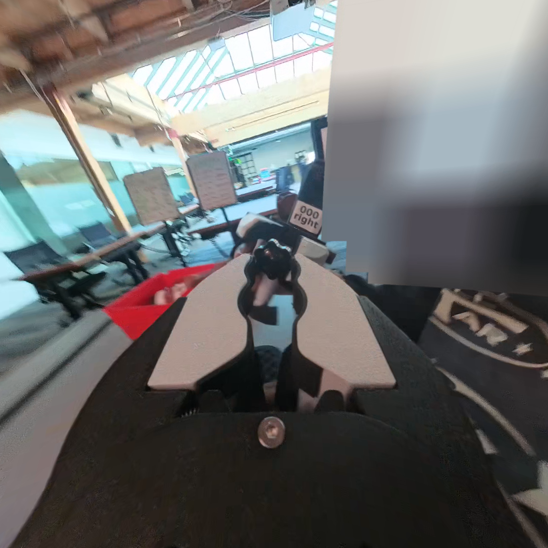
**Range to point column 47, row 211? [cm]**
444.7

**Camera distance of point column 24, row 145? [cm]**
421.5

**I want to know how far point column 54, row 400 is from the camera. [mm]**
454

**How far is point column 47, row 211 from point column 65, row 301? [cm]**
359.5

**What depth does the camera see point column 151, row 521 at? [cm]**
3.8

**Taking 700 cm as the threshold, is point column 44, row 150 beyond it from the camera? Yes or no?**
no

